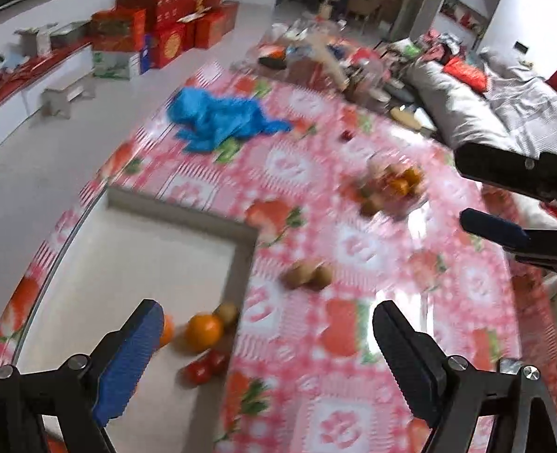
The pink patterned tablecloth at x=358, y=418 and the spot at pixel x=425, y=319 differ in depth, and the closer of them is the pink patterned tablecloth at x=358, y=418.
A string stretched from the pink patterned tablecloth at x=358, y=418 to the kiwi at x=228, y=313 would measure 7.2 inches.
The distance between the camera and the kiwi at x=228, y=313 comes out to 10.8 inches.
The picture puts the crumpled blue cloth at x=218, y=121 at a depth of 17.6 inches.
